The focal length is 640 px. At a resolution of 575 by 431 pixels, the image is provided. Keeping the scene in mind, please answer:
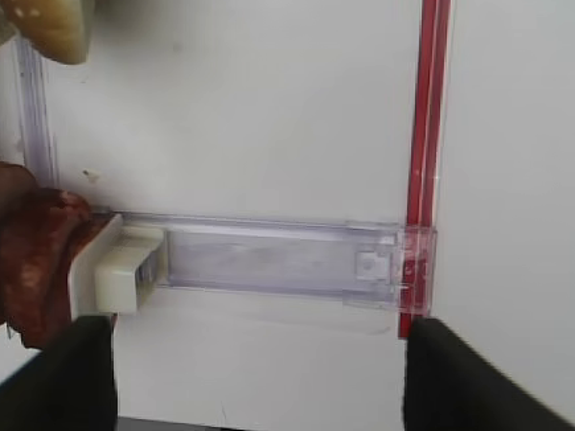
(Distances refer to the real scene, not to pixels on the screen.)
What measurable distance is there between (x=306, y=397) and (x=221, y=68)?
156 millimetres

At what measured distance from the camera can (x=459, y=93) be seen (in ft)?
0.821

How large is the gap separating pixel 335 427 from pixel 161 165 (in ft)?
0.484

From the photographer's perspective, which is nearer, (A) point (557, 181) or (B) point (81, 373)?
(B) point (81, 373)

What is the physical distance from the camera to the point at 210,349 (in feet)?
0.994

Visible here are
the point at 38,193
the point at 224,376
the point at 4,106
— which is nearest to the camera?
the point at 38,193

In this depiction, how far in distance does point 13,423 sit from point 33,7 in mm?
133

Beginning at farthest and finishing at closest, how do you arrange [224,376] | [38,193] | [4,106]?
[224,376] → [4,106] → [38,193]

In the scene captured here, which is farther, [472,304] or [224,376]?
[224,376]

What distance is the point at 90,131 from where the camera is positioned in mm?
273

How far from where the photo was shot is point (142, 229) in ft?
0.915

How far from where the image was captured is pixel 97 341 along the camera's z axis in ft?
0.347

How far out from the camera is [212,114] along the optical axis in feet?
0.866

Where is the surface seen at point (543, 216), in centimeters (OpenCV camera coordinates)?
(10.2, 0.0, 26.3)

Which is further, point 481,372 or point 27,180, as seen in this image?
point 27,180

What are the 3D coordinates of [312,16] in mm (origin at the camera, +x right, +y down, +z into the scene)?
(10, -77, 247)

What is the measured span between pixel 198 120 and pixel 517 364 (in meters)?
0.172

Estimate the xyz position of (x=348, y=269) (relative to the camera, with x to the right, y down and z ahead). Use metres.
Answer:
(0.026, 0.023, 0.281)

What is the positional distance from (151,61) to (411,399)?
0.188 m

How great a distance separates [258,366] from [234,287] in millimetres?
42

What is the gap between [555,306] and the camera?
27.6 cm

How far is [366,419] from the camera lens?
1.006 ft

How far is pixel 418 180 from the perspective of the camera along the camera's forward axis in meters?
0.264
